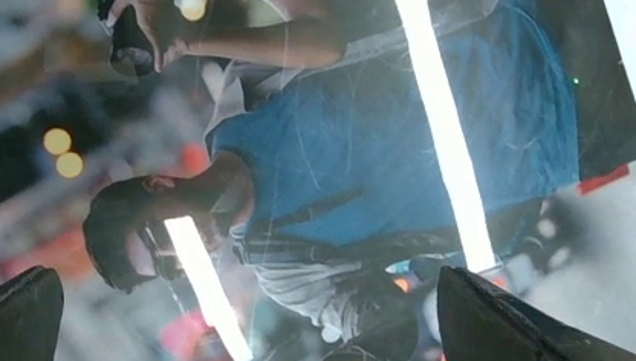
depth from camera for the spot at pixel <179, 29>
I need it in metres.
0.214
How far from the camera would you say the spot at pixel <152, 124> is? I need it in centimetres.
21.8
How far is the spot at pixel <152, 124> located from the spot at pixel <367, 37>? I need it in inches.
3.2
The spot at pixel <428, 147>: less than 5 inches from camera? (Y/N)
N.
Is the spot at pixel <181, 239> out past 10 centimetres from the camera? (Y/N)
Y.
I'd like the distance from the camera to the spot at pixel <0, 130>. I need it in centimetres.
20.2
